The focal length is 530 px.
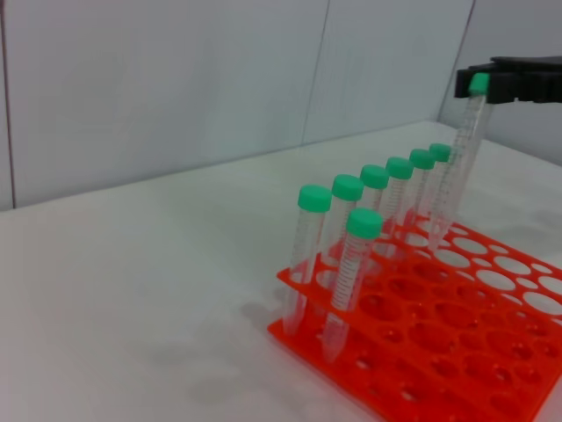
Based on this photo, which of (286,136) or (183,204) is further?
(286,136)

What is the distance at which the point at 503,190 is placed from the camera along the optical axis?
29.09 inches

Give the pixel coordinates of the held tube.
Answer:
(457, 168)

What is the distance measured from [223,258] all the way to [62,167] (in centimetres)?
18.5

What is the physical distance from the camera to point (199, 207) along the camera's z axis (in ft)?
1.799

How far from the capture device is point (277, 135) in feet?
2.342

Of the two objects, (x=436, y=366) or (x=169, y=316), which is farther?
(x=169, y=316)

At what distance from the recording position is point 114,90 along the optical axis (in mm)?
517

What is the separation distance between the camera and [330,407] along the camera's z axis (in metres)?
0.339

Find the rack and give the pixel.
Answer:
[439,370]

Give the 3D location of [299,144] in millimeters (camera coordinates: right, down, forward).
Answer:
(35, -97, 759)

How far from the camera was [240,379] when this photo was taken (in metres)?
0.348

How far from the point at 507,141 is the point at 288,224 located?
573mm

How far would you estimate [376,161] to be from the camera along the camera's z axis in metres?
0.759

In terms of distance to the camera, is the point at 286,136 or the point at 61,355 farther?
the point at 286,136

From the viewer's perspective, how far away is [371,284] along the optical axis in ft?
1.235

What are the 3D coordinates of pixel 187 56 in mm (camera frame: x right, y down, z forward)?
(-91, -162, 557)

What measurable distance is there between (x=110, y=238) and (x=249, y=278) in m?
0.128

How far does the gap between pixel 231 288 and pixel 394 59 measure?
1.773 ft
